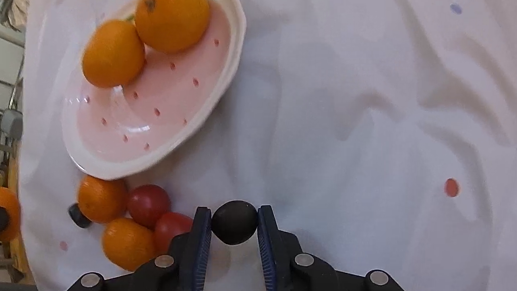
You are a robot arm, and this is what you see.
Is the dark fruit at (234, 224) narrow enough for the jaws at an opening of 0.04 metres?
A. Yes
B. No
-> A
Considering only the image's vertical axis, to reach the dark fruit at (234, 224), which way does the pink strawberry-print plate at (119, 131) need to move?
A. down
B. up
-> A
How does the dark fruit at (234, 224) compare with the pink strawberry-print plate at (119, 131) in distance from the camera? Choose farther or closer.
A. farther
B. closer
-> B
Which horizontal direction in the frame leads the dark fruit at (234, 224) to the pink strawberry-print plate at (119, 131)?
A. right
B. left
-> B
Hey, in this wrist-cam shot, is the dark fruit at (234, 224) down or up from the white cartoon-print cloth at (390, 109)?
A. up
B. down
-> B
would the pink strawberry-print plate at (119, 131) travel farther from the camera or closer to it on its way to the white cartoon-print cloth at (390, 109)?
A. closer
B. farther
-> A
